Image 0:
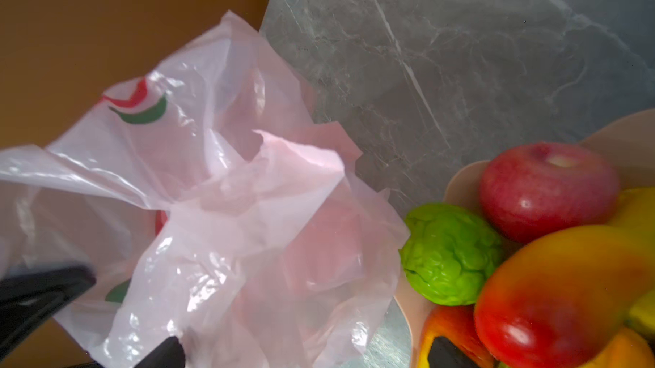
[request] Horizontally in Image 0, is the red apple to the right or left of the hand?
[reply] Right
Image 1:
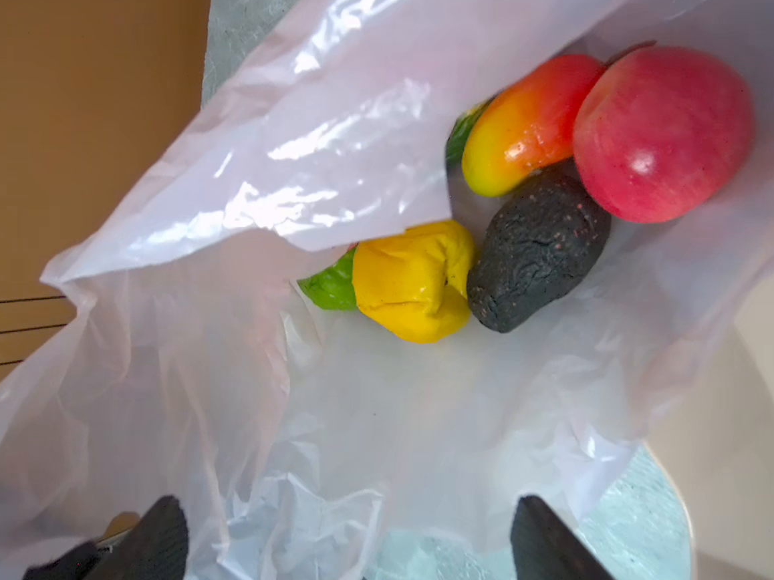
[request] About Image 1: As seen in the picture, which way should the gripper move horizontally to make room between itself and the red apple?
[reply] Left
